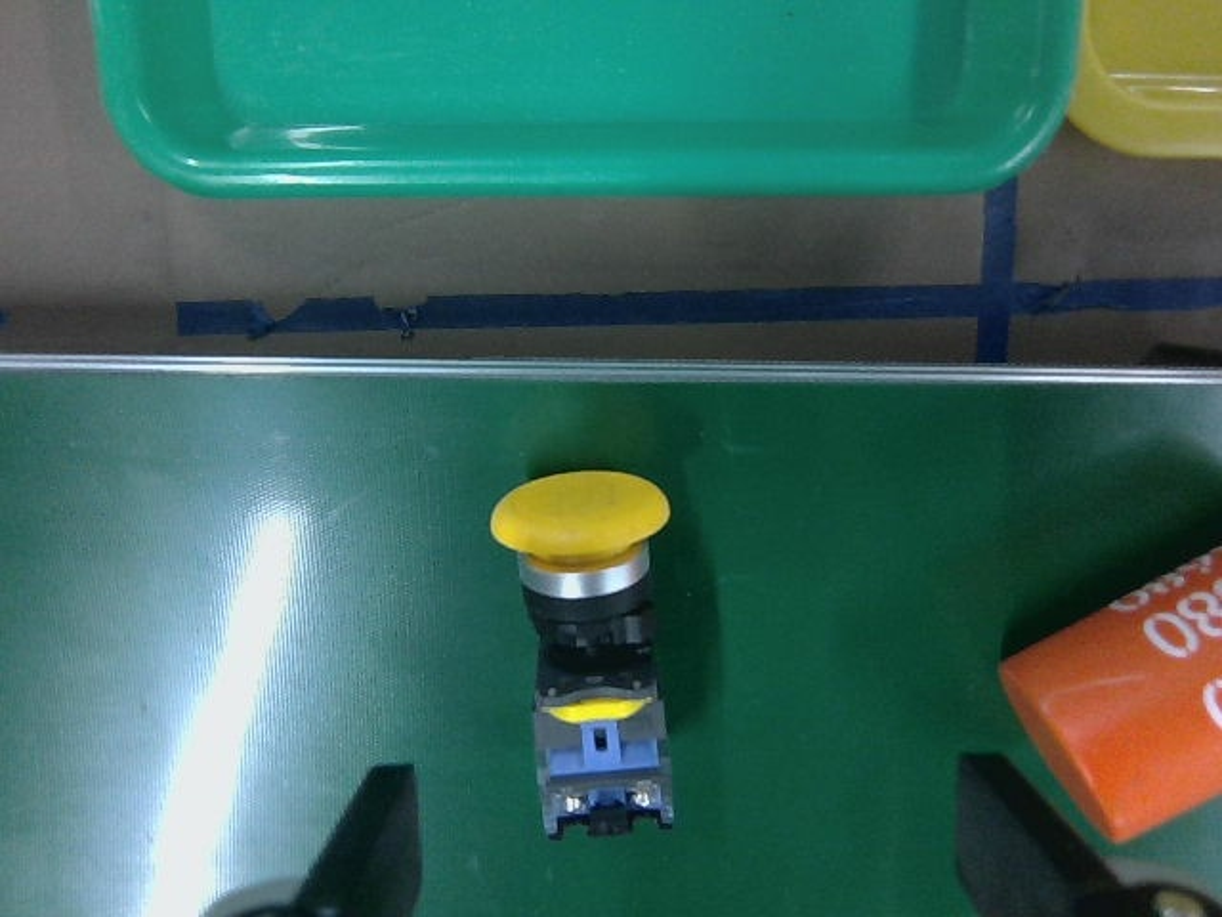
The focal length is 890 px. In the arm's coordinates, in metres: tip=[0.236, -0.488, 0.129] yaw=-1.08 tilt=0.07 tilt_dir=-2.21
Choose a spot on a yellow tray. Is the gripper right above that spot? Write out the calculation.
Yellow tray: at (1148, 94)
Where the gripper would land: (662, 688)
Offset right in the image ≈ 0.140 m
Offset up in the image ≈ 0.137 m
Image right, in the arm's axes = (cos(yaw), sin(yaw)) = (cos(-1.08), sin(-1.08)) = (0.471, -0.882)
Image up, in the arm's axes = (-sin(yaw), cos(yaw)) = (0.882, 0.471)
Move = offset right × image right + offset up × image up = 0.140 × (0.471, -0.882) + 0.137 × (0.882, 0.471) = (0.187, -0.059) m
Goal = tip + move = (0.236, -0.488) + (0.187, -0.059) = (0.423, -0.547) m
Distance to move = √(0.187² + (-0.059)²) = 0.196 m
Lined up (within 0.02 m)? 0.196 ≥ 0.02, so no
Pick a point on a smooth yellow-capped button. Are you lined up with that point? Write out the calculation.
Smooth yellow-capped button: at (579, 520)
Where the gripper would land: (662, 688)
Offset right in the image ≈ -0.017 m
Offset up in the image ≈ 0.038 m
Image right, in the arm's axes = (cos(yaw), sin(yaw)) = (cos(-1.08), sin(-1.08)) = (0.471, -0.882)
Image up, in the arm's axes = (-sin(yaw), cos(yaw)) = (0.882, 0.471)
Move = offset right × image right + offset up × image up = -0.017 × (0.471, -0.882) + 0.038 × (0.882, 0.471) = (0.026, 0.033) m
Goal = tip + move = (0.236, -0.488) + (0.026, 0.033) = (0.262, -0.455) m
Distance to move = √(0.026² + 0.033²) = 0.042 m
Lined up (within 0.02 m)? 0.042 ≥ 0.02, so no
